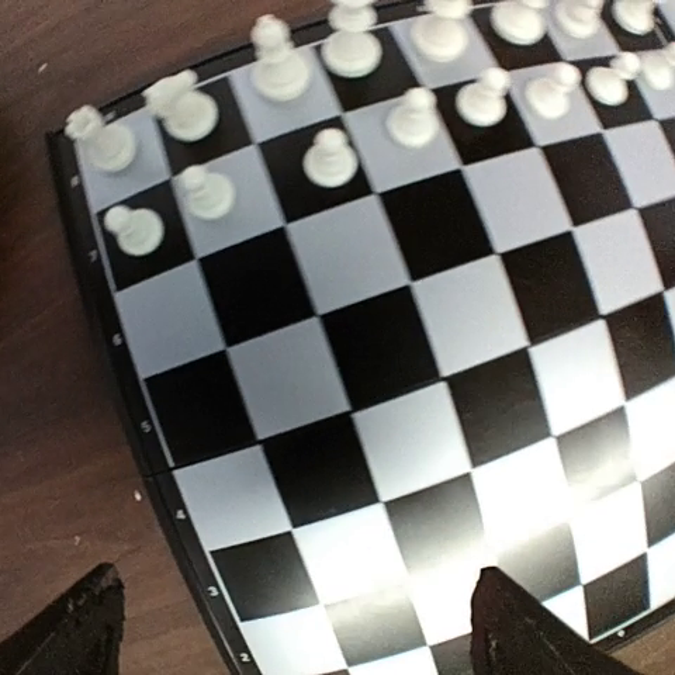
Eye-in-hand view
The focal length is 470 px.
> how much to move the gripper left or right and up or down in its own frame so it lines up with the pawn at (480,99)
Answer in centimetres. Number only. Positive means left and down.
(-6.2, -10.9)
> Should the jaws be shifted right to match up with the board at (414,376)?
Yep.
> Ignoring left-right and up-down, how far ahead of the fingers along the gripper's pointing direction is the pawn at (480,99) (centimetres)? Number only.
10.0
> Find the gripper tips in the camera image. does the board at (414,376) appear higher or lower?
Higher.
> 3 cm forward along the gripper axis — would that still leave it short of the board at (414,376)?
Yep.
